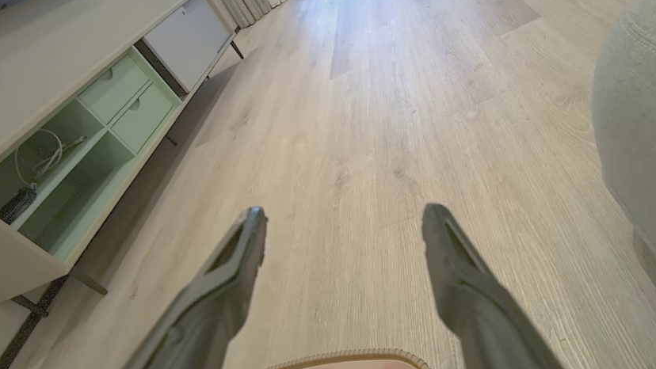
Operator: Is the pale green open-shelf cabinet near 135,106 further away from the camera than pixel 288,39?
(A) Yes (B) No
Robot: B
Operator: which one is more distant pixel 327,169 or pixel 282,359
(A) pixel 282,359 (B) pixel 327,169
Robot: B
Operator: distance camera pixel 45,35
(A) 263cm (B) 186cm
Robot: B
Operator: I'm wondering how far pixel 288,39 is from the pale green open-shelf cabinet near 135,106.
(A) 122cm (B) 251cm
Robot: A
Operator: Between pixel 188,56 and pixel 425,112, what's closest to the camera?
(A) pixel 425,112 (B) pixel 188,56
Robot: A
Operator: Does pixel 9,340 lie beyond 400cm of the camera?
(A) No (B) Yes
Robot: A
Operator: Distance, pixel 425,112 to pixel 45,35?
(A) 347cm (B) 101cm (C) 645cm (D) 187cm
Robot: D
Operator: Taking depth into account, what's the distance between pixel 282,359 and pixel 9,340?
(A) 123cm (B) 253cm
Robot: A
